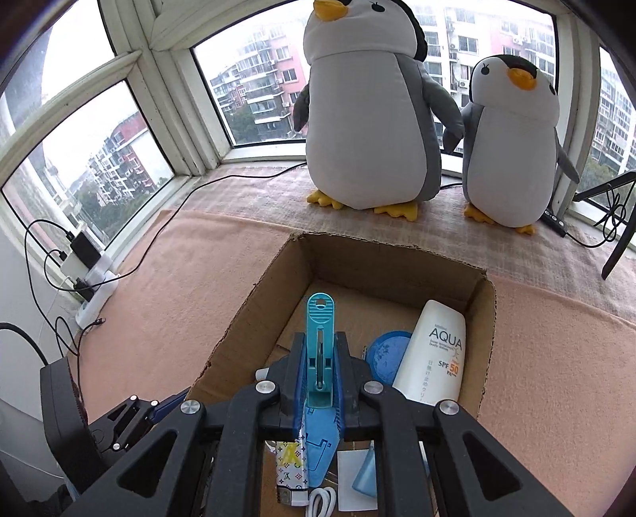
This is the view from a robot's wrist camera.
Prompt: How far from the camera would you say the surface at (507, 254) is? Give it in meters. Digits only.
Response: 0.223

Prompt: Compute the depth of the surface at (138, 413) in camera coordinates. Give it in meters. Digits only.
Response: 0.148

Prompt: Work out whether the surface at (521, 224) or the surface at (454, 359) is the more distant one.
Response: surface at (521, 224)

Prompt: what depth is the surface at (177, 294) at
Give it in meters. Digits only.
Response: 0.290

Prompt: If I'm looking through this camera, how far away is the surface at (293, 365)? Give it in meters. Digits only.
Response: 0.089

